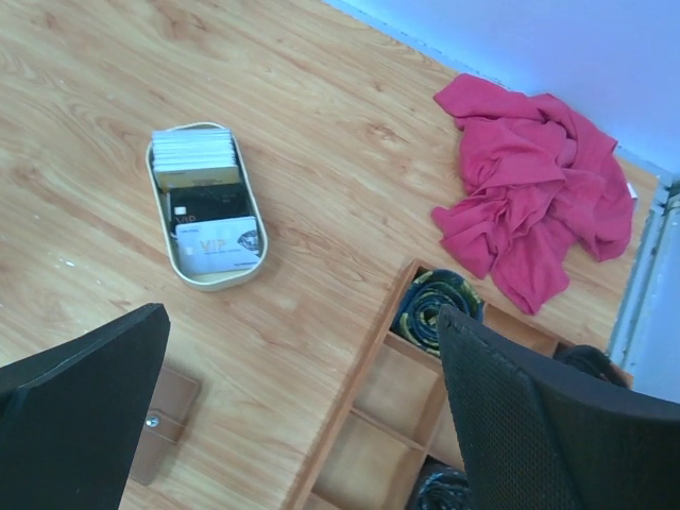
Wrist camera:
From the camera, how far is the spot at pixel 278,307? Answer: 50.7 centimetres.
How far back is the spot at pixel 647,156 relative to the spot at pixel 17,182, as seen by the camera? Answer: 16.3 centimetres.
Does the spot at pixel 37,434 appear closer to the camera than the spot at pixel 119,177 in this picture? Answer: Yes.
